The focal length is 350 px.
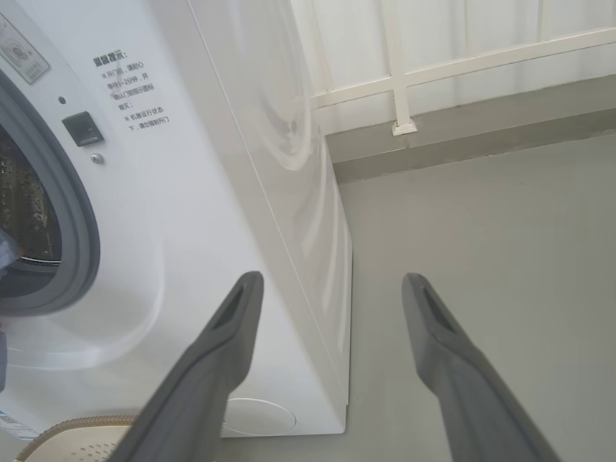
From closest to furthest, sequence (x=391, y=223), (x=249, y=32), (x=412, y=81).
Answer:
(x=249, y=32) < (x=391, y=223) < (x=412, y=81)

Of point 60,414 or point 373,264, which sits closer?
point 60,414

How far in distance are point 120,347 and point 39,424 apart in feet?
1.025

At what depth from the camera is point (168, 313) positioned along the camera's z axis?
1.123 feet

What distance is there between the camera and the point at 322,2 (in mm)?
1042

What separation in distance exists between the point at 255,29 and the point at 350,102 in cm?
86.8

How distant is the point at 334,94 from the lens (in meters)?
1.109

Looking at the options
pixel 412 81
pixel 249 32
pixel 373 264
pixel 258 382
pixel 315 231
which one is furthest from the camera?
pixel 412 81

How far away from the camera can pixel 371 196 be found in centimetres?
101.1

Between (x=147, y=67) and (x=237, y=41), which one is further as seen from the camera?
(x=237, y=41)

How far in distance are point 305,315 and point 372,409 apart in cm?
23.5

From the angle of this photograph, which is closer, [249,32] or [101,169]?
[101,169]

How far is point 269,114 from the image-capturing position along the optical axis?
1.216 ft

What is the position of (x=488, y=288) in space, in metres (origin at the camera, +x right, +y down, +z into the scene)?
(0.329, 0.104, 0.623)

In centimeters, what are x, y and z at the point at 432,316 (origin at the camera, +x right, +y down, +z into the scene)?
(3.1, 2.2, 8.7)

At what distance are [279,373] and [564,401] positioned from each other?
380 mm

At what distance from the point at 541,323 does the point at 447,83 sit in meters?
0.900

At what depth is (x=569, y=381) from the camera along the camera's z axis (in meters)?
0.450

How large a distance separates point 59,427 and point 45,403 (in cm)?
6.1

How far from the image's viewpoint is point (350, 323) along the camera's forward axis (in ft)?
2.041

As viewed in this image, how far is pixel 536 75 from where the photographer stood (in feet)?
3.672

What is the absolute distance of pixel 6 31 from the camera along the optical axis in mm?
233

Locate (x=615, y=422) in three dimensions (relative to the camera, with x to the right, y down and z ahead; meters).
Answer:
(0.380, 0.237, 0.393)
